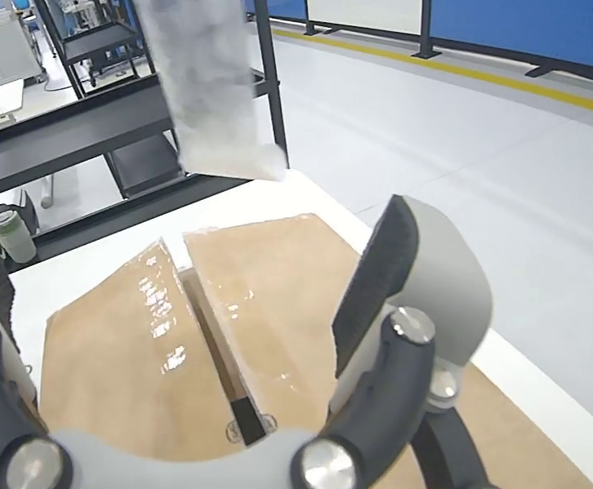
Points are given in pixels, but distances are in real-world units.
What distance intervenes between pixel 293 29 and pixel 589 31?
248.1 centimetres

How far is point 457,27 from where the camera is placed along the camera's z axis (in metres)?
2.532

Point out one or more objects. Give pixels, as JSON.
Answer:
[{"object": "clear tape strip", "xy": [189, 0]}]

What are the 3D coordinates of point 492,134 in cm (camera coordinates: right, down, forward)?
(83.6, -45.5, 189.6)

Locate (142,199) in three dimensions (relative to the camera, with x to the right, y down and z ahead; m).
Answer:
(-0.464, -0.102, 1.122)

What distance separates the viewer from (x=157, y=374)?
0.753ft

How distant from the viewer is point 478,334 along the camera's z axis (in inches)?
3.79

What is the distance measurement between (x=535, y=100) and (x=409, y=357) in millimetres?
2417

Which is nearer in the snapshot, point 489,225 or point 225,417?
point 225,417

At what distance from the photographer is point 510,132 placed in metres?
1.898

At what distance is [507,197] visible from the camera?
1565 millimetres

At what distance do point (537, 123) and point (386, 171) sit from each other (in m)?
0.760

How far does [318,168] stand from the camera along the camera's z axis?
1785mm

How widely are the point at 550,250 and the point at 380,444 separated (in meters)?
1.485

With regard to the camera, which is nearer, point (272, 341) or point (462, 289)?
point (462, 289)

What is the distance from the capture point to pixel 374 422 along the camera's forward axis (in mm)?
75

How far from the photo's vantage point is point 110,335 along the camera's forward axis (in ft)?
0.837
